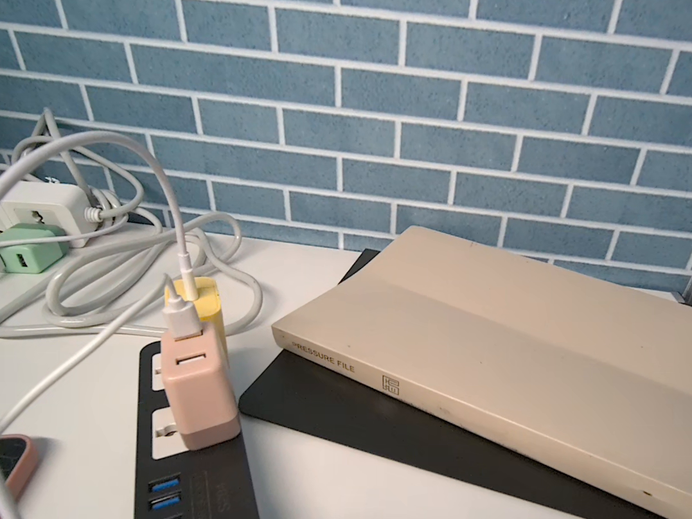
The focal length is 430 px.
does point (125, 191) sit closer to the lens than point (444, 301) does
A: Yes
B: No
B: No
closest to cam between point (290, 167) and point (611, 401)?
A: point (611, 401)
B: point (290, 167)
A: point (611, 401)
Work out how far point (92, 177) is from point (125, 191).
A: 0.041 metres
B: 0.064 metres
A: 0.041 metres
